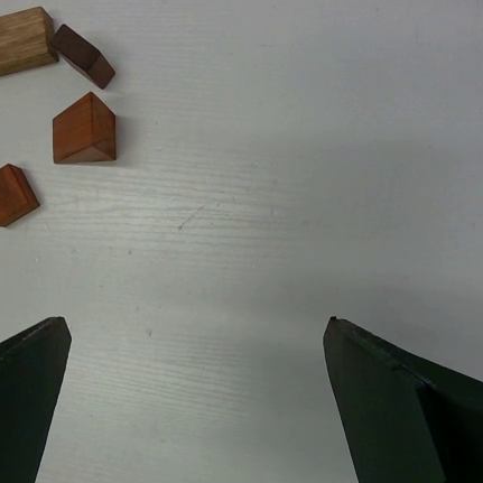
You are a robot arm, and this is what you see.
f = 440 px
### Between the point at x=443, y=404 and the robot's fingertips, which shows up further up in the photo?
The robot's fingertips.

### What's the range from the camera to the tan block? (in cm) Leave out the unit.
26.9

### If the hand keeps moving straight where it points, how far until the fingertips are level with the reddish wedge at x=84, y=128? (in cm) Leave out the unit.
13.7

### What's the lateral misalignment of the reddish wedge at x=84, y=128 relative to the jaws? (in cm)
left 6.2

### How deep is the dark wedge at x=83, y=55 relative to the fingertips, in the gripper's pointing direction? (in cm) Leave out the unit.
17.0

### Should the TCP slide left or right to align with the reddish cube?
left

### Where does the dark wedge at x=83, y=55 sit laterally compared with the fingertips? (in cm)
left 6.3

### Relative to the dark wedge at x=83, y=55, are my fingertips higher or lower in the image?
Lower.

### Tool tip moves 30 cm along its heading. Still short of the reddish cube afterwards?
No.

